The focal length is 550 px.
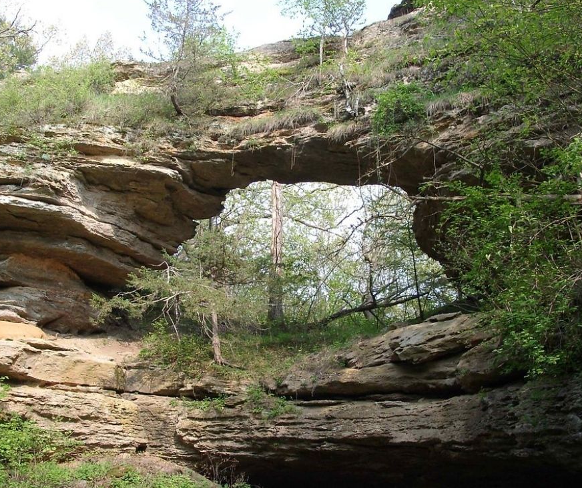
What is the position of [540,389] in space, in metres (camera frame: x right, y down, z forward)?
(3.22, 1.87, 7.18)

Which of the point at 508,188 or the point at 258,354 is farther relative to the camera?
the point at 258,354

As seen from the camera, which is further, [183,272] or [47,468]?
[183,272]

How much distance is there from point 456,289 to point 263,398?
160 inches

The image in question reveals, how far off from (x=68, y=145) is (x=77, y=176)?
75cm

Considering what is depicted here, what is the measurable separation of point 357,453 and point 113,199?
721 cm

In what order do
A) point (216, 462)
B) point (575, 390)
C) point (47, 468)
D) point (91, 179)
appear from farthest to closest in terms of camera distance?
point (91, 179) → point (216, 462) → point (47, 468) → point (575, 390)

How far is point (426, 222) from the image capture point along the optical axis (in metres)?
11.5

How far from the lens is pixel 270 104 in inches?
514

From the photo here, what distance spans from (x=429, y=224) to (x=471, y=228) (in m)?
3.57

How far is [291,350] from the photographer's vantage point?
12.2 m

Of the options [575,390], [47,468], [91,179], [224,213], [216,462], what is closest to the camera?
[575,390]

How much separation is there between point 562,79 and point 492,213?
238 cm

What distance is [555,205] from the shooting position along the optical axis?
22.6ft

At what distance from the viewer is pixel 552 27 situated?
7221mm

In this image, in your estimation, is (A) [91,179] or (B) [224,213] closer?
(A) [91,179]

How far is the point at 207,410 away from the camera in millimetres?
10237

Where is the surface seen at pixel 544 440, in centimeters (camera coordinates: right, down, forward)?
(320, 249, 704)

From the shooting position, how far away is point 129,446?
9740 millimetres

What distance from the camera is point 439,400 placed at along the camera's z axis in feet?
28.3

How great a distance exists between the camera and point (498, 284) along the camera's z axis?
301 inches

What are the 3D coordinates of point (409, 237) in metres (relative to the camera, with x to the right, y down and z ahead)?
(2.65, -0.13, 12.43)

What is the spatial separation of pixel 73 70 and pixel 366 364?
399 inches
